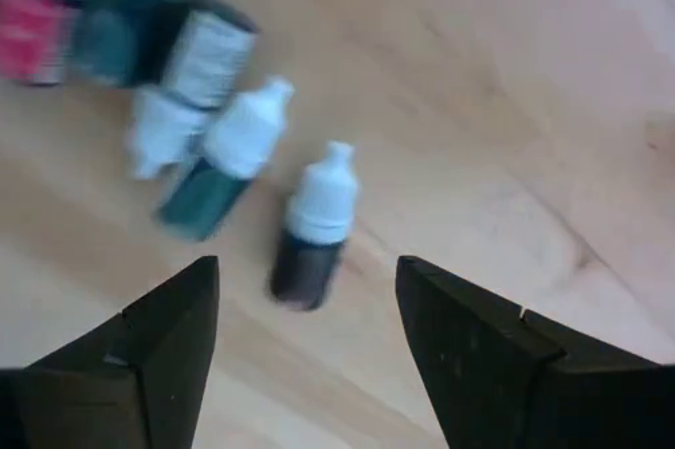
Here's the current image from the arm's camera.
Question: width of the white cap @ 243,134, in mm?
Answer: Approximately 14 millimetres.

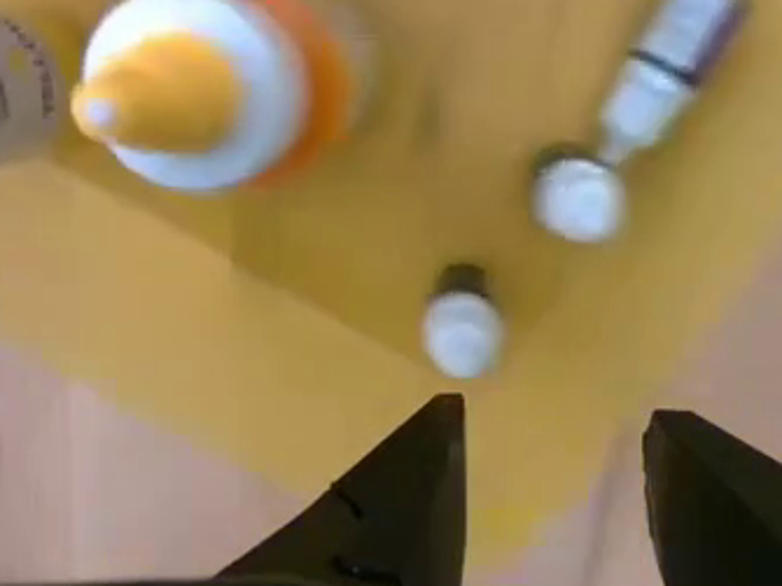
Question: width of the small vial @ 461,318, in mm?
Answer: Approximately 19 millimetres.

